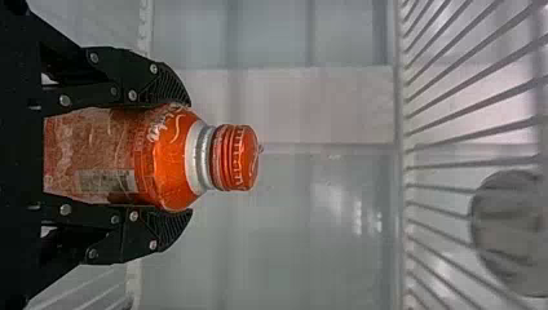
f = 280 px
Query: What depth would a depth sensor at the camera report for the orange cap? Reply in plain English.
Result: Close to 14.1 cm.
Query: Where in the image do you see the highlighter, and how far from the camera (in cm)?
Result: This image doesn't seem to have a highlighter in it.
